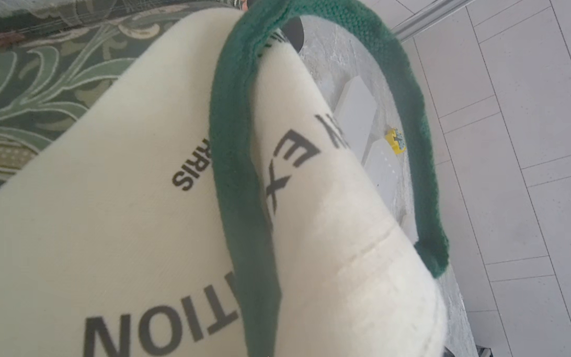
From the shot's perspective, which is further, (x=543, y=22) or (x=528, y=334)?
(x=528, y=334)

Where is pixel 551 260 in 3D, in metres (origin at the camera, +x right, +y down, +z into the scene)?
(0.562, 0.164, 0.755)

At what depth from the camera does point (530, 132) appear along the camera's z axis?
0.76 m

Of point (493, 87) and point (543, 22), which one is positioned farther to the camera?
point (493, 87)

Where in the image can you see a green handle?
[237,158]

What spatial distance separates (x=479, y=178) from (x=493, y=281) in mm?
232

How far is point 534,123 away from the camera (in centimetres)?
75.2

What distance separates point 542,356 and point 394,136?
570 millimetres

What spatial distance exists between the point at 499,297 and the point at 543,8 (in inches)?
23.29

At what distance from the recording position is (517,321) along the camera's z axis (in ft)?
2.67

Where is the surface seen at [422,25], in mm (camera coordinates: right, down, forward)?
(328, -344, 861)

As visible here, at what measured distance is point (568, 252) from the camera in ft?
2.41

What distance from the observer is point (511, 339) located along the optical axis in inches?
32.62

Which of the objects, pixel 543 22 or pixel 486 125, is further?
pixel 486 125

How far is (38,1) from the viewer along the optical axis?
27.8 centimetres

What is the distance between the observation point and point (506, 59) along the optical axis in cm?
77.4

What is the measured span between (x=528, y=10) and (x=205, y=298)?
0.88m

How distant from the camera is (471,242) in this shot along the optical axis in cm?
86.4
